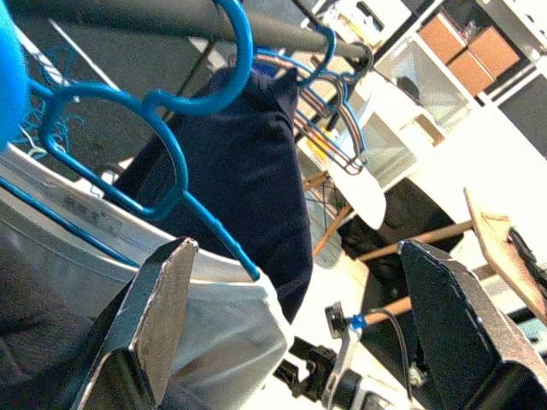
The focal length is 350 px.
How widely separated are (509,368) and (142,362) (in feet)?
0.229

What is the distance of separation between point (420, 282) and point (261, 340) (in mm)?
234

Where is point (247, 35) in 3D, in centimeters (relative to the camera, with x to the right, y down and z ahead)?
(-1.0, -6.2, 12.7)

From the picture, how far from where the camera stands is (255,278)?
259 mm

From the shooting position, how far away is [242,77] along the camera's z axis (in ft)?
0.451

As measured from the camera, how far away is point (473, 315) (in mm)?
71

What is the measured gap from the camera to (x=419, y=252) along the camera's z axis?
0.319ft

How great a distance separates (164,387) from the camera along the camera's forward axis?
0.081 m

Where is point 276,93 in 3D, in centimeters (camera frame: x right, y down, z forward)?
(0.1, -10.9, 33.9)

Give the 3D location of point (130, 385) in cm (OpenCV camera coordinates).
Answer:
(-2.9, 3.6, 6.8)

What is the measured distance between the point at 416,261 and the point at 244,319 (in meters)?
0.226

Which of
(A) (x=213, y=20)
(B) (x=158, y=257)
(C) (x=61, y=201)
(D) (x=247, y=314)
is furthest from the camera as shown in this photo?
(D) (x=247, y=314)

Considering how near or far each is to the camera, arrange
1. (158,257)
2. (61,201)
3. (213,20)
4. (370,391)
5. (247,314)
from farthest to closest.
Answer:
(370,391) → (247,314) → (61,201) → (213,20) → (158,257)

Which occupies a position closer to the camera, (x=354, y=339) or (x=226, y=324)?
(x=226, y=324)

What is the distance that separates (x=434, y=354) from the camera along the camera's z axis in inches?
3.37

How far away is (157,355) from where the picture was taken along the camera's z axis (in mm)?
76

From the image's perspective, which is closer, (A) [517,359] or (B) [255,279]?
(A) [517,359]

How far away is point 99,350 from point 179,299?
0.031 metres

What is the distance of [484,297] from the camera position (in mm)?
75

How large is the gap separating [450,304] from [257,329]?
9.57 inches

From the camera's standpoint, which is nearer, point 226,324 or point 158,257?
point 158,257

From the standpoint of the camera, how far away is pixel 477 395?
64 mm

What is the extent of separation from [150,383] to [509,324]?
0.076 m
